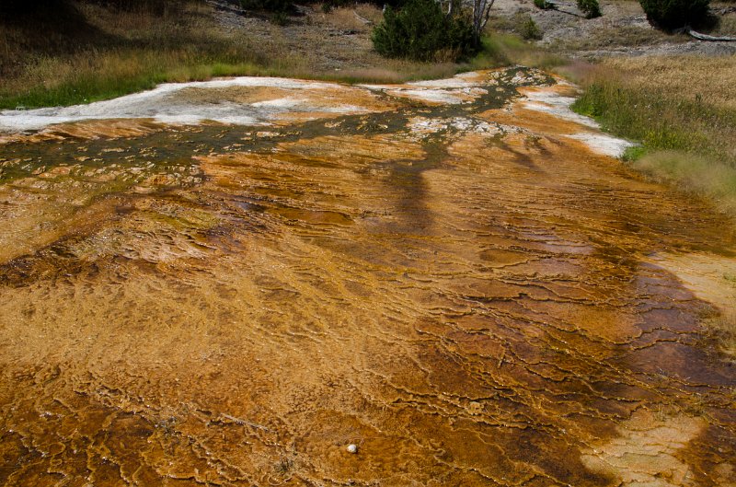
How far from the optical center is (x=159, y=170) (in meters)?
6.21

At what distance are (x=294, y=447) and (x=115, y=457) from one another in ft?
2.85

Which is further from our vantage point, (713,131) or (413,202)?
(713,131)

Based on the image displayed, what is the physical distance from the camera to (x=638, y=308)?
157 inches

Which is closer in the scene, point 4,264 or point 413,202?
point 4,264

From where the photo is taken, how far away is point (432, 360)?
3275mm

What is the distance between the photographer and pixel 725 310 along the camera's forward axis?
13.0ft

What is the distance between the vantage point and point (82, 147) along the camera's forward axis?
6.94 metres

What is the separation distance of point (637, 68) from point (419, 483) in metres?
17.9

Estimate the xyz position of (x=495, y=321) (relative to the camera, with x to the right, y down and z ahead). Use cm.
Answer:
(92, 56, 369)

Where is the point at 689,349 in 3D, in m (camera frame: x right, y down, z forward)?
(2.22, 0.73, 3.54)

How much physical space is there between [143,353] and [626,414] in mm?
2901

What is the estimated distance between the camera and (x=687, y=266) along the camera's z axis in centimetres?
466

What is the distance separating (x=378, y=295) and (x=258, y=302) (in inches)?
35.5

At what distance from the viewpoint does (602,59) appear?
63.5 feet

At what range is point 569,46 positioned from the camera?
22281 millimetres

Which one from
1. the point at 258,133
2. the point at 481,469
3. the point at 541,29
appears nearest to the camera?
the point at 481,469

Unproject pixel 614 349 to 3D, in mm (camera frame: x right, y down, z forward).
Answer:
(1683, 723, 3500)

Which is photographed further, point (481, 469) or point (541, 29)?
point (541, 29)

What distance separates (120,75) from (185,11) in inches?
378

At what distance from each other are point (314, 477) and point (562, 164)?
633cm

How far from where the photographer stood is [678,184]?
6.83 m

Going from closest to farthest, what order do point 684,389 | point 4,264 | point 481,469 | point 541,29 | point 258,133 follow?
point 481,469 < point 684,389 < point 4,264 < point 258,133 < point 541,29
